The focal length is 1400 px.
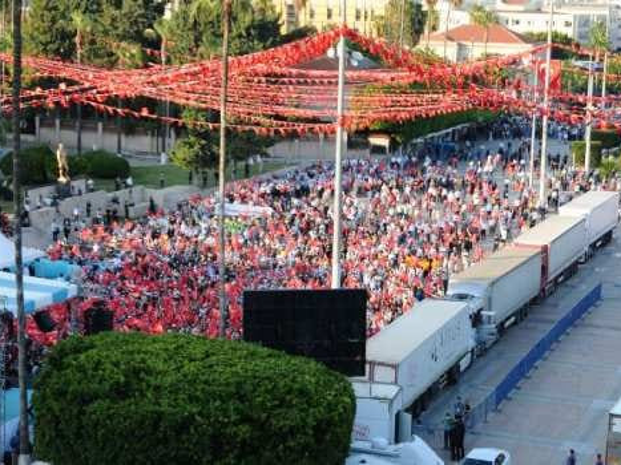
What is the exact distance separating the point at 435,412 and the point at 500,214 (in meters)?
27.0

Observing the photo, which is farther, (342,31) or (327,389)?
(342,31)

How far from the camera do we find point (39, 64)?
3880 centimetres

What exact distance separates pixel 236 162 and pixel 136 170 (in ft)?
21.5

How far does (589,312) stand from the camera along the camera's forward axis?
46.5m

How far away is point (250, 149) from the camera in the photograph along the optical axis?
233 feet

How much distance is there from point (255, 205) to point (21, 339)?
33.3 m

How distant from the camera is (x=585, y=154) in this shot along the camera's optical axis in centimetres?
7941

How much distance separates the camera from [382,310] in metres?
41.1

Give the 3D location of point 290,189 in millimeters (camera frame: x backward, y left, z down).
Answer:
(-64933, 922, -1998)

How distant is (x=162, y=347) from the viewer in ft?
81.9

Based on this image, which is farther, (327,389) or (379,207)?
(379,207)

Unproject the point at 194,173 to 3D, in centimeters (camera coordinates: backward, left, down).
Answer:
(-7240, 597, -305)

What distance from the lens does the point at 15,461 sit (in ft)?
90.5

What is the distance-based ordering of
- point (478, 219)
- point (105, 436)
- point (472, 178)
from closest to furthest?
point (105, 436)
point (478, 219)
point (472, 178)

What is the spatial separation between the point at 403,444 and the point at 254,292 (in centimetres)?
442

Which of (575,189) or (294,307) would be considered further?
(575,189)

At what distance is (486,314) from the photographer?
39.7 m

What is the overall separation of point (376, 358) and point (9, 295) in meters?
8.14

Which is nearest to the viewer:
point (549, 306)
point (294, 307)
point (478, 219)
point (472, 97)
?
point (294, 307)

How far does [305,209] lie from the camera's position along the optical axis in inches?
2346

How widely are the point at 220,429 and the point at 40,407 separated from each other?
359 cm

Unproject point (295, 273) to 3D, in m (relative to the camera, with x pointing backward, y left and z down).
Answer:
(-46.00, 0.48, 1.33)
